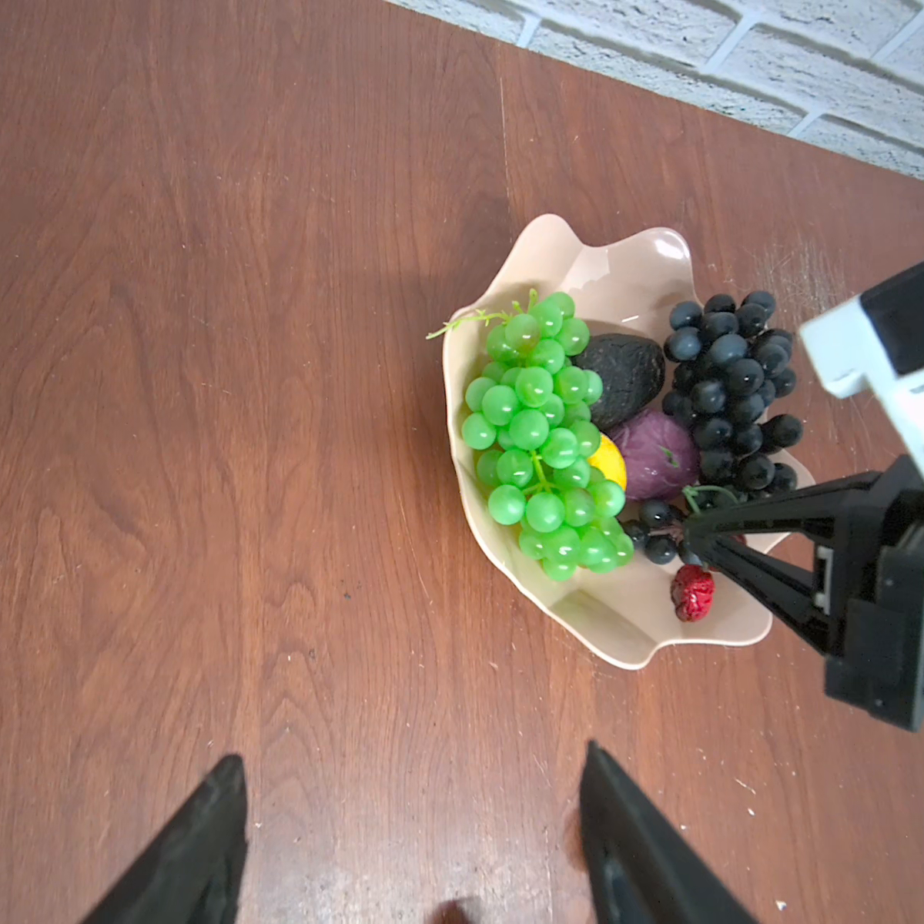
Which is nearer to the fingers' tips: the lemon or the pale pink fruit bowl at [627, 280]?
If you compare the lemon and the pale pink fruit bowl, the one nearest the gripper jaws is the lemon.
Lining up with the avocado — what's the left/right and up/down move for the gripper?
To aim the arm at the avocado, jog it 5.0 inches to the right and 0.4 inches up.
If the gripper moves 4 inches in the direction it points, is it still short of the avocado, or not?
Yes
